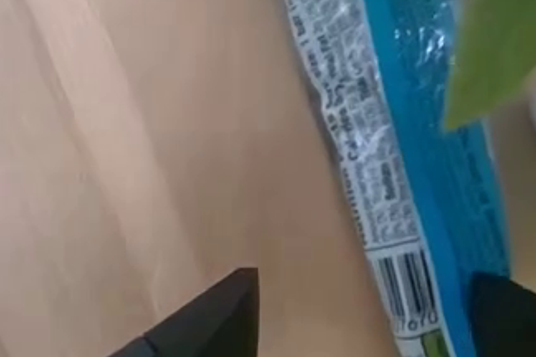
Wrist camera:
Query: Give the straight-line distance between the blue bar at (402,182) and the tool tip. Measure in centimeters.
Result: 2.7 centimeters
